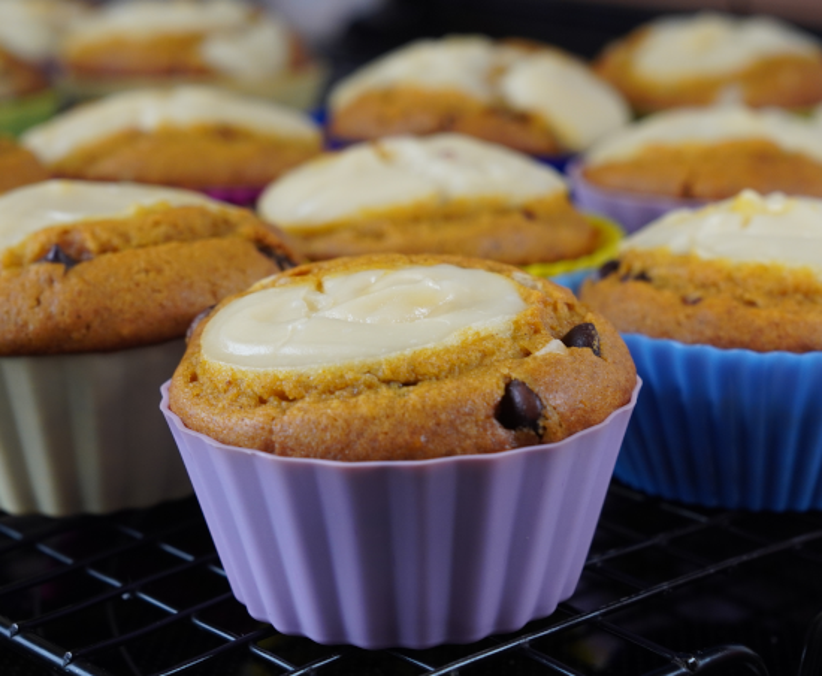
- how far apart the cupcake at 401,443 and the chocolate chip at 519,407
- approx. 18 mm
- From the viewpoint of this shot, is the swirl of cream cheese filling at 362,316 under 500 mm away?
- yes
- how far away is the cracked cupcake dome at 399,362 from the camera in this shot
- approx. 215 mm
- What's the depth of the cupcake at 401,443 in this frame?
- approx. 208 mm
